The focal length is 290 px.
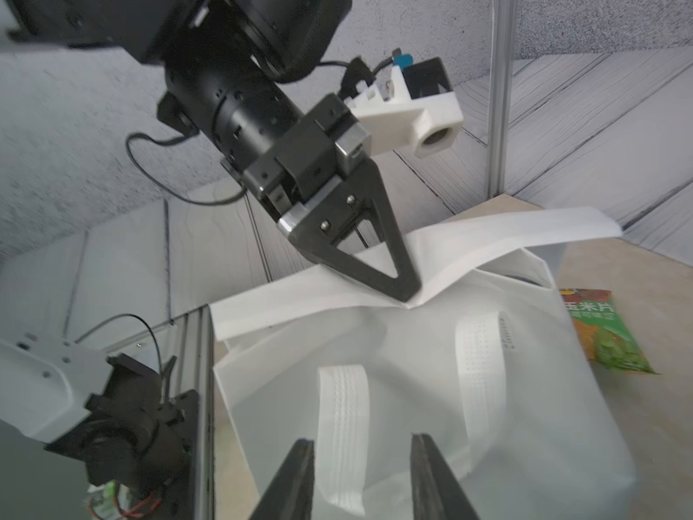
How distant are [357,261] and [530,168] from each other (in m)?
0.65

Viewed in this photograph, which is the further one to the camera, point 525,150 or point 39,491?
point 525,150

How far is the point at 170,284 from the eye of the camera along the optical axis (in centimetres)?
57.8

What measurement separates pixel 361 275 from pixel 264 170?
7.1 centimetres

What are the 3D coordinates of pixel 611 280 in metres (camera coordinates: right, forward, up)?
(0.386, 0.407, -0.028)

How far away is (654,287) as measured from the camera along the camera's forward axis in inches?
14.96

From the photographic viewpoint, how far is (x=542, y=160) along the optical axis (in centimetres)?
60.9

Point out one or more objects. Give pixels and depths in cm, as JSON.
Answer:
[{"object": "green snack packet", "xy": [600, 335], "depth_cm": 30.5}]

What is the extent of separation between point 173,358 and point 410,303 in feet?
1.52

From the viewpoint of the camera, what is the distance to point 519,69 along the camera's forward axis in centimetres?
61.9

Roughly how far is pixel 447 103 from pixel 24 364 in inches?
14.23

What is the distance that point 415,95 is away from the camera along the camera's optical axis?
0.18 metres

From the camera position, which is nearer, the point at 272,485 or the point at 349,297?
the point at 272,485

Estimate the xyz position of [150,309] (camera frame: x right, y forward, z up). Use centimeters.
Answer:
(-38.4, 58.3, -9.3)

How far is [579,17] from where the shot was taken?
50.0 cm

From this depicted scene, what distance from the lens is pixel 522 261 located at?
163mm

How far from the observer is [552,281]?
15.2 cm
